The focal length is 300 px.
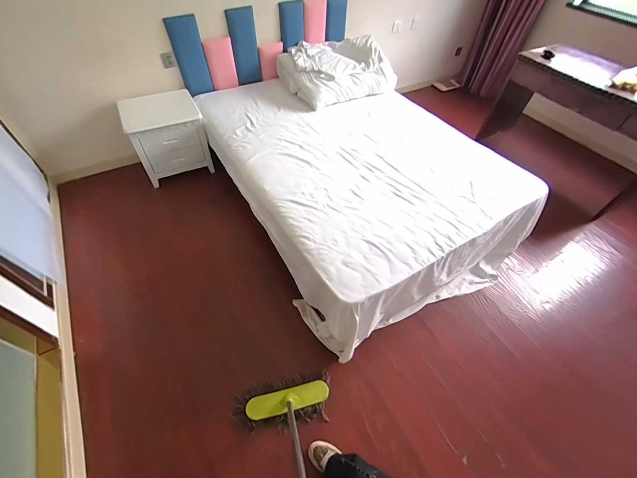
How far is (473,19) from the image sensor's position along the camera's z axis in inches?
82.61

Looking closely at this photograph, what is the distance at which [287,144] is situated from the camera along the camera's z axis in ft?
5.78

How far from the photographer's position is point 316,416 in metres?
1.28

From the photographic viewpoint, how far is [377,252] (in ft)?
4.34

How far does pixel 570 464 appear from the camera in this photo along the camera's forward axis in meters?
1.22

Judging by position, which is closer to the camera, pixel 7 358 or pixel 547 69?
pixel 7 358

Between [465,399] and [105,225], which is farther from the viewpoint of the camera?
[105,225]

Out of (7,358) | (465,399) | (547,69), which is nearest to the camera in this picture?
(7,358)

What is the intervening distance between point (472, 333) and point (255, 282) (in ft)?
3.96

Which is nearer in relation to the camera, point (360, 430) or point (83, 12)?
point (360, 430)

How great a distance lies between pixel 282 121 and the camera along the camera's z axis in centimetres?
188.7

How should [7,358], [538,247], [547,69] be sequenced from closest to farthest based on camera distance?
[7,358] → [547,69] → [538,247]

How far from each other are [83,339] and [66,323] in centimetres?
12.4

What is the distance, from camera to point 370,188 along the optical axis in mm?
1589

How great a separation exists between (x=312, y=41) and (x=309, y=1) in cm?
22.0

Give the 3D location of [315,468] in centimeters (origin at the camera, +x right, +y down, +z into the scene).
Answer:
(-1.1, 89.9, 115.8)

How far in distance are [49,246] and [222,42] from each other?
1593mm

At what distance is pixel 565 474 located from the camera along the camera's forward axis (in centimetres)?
120.6

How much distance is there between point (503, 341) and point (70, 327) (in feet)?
7.30

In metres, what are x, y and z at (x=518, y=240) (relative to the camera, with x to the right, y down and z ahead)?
(1.223, 0.012, 1.812)

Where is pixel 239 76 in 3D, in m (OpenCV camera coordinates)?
(-0.554, -1.142, 2.074)

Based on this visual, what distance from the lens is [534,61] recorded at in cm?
173.1

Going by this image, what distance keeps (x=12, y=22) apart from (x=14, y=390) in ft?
5.73
